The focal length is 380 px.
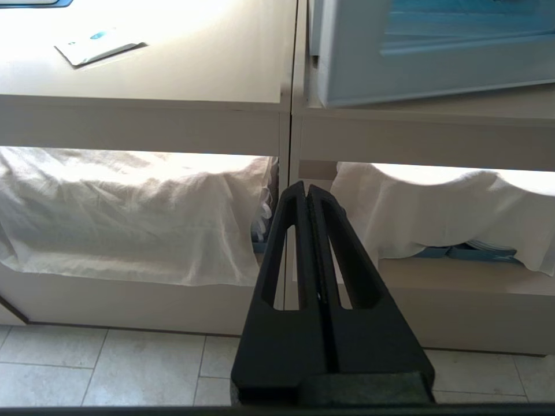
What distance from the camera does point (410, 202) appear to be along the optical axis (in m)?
0.81

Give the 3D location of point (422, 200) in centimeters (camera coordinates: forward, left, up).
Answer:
(80.5, -30.7, 1.6)

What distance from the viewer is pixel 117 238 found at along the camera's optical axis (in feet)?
3.01

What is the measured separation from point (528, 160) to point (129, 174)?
77.9 centimetres

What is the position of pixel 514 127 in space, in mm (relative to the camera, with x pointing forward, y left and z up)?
(521, -326, 110)

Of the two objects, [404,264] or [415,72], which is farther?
[404,264]

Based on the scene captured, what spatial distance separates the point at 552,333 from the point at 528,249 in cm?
38.3

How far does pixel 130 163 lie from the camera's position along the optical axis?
0.88 metres

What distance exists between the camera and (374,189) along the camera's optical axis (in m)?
0.83

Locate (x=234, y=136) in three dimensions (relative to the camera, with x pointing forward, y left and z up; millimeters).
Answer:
(568, 65, 108)

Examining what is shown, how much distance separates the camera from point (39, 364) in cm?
116.7

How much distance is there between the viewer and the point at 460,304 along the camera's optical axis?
945 millimetres

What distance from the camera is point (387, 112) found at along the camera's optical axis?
515 millimetres

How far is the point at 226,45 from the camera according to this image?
0.62m

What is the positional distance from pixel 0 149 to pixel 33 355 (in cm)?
68.5

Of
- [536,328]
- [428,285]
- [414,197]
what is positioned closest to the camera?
[414,197]

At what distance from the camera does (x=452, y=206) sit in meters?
0.82

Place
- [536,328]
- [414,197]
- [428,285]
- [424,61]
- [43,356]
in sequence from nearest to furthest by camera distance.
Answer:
[424,61] → [414,197] → [428,285] → [536,328] → [43,356]

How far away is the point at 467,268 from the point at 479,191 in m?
0.23

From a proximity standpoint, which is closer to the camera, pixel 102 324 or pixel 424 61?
pixel 424 61

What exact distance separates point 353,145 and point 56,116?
17.35 inches

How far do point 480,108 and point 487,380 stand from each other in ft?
3.23

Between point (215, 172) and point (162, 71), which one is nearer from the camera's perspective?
point (162, 71)
